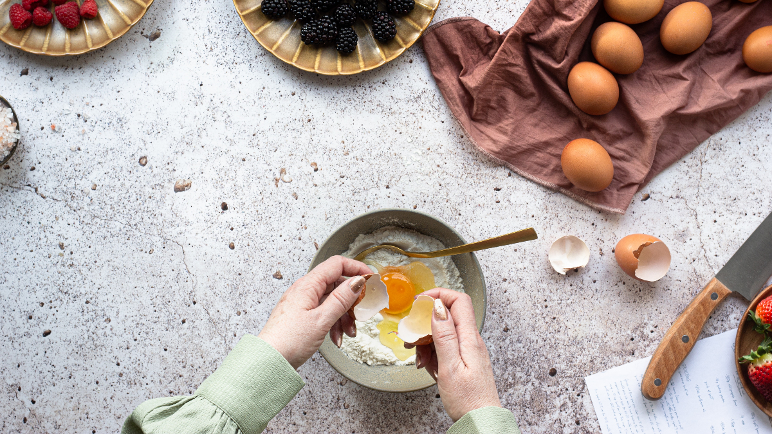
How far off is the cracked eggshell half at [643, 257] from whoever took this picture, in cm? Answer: It's about 59.4 cm away.
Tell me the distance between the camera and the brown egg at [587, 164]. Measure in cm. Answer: Depth: 57.5 cm.
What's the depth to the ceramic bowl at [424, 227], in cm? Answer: Roughly 58.3 cm.
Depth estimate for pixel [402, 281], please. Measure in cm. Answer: I'd say 58.0 cm.
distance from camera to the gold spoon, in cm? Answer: Estimated at 54.6 cm.
